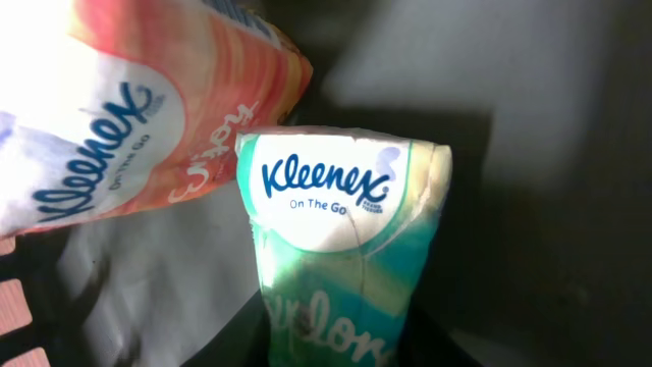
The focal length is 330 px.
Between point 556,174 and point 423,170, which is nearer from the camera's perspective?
point 423,170

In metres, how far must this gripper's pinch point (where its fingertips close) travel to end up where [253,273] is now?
0.034

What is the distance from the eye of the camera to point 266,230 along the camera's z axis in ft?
0.229

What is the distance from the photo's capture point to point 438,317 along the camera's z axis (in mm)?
97

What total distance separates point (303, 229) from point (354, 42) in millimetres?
64

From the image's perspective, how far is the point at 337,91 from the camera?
0.103 m

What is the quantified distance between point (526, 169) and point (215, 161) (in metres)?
0.082

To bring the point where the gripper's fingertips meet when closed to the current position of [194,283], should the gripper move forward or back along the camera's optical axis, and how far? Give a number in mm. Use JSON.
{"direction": "forward", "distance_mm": 30}

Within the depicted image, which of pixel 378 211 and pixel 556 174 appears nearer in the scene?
pixel 378 211

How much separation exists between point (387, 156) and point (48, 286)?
15.6 centimetres

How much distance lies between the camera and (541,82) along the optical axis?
0.281 ft

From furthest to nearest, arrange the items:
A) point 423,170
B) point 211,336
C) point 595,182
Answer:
point 211,336 > point 595,182 > point 423,170

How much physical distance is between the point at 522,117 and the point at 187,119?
0.270ft

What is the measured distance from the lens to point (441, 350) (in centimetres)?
6.2

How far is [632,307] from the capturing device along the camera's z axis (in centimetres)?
8.2

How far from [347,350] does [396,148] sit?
0.137 feet

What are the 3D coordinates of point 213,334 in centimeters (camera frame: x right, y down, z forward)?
(-4.4, 5.7, 12.4)

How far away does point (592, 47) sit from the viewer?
0.081m

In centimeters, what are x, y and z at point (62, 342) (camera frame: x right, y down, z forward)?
(-11.0, 6.5, 13.5)

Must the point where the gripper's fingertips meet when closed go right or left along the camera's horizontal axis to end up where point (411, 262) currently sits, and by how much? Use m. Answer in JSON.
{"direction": "right", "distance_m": 0.017}

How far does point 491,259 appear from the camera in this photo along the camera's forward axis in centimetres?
9.2

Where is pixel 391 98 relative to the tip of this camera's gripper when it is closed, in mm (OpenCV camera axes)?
(20, -59, 3)

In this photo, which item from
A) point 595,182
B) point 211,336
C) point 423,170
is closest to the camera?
point 423,170

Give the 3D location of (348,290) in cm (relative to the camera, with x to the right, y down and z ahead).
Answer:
(0.4, 2.1, 6.5)

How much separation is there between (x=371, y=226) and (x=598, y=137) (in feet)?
0.215

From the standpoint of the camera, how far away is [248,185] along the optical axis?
0.072 m
